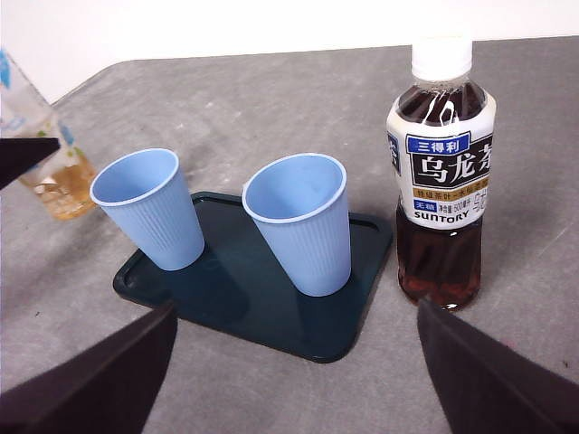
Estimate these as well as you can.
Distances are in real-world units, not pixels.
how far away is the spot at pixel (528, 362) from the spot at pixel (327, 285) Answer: About 26.8 centimetres apart.
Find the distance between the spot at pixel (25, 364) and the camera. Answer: 38.8 centimetres, roughly.
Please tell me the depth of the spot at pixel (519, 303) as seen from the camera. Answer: About 32.0 centimetres.
